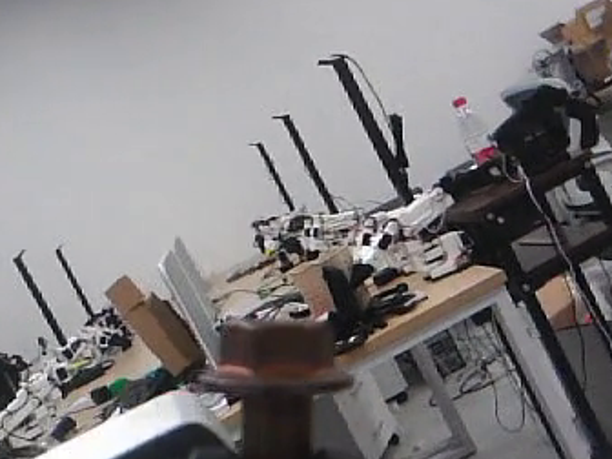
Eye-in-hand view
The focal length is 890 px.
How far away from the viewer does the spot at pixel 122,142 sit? That's 4.89 m.
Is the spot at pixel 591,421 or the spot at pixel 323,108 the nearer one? It's the spot at pixel 591,421.
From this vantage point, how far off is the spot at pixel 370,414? I'd estimate 3.22 m.
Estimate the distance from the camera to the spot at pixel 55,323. 3.51 m from the camera.
